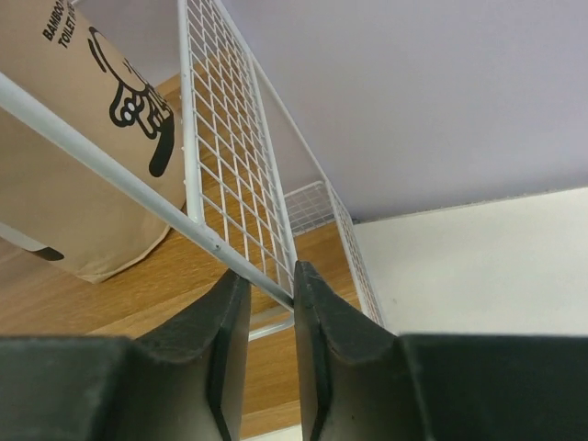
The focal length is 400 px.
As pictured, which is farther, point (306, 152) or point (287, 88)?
point (306, 152)

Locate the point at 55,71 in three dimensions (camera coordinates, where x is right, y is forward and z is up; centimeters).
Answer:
(-8.8, 14.3, 5.5)

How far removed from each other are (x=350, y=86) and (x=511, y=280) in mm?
228

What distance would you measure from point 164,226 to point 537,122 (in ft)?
0.950

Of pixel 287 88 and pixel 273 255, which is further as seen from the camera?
pixel 287 88

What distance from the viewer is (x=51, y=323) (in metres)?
0.209

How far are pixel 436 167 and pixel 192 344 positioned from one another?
34.5 centimetres

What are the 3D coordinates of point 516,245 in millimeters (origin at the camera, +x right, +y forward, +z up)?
(207, 376, -23)

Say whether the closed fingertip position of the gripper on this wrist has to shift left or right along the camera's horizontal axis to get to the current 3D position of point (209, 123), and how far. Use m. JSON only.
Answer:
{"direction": "left", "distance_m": 0.022}

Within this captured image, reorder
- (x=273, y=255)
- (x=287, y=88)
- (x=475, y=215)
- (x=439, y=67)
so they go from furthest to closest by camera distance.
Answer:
1. (x=475, y=215)
2. (x=287, y=88)
3. (x=439, y=67)
4. (x=273, y=255)

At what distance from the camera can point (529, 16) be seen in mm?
235

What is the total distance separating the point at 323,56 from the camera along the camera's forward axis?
27.3 cm

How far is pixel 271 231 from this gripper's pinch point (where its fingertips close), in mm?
15

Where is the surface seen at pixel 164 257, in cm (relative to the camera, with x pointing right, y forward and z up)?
(-6.4, 19.6, -1.8)

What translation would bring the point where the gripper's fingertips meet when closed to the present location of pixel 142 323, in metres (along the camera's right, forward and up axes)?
(-0.062, 0.034, -0.030)

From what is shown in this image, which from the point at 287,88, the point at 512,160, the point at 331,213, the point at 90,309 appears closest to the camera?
the point at 90,309

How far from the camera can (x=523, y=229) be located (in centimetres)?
38.1

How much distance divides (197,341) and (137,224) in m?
0.125

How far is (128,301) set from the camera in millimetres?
193

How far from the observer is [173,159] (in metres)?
0.190

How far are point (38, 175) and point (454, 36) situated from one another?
0.242 metres

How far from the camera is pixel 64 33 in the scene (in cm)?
14.8

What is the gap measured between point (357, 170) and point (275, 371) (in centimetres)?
21.5

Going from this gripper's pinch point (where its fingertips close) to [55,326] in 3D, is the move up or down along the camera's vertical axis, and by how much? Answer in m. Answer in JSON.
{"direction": "down", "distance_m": 0.039}

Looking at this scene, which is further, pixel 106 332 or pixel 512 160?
pixel 512 160

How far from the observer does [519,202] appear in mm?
393

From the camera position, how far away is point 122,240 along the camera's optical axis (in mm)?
185
